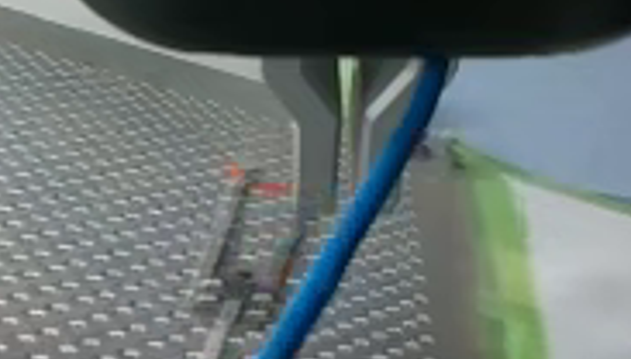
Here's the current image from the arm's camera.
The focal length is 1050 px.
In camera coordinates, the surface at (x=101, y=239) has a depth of 22.9 inches.
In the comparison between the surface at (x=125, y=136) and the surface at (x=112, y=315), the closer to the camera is the surface at (x=112, y=315).
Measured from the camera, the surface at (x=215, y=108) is 30.4 inches away.
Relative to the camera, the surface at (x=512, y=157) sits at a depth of 35.2 inches.
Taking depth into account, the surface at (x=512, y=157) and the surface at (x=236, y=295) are 21.8 inches apart.
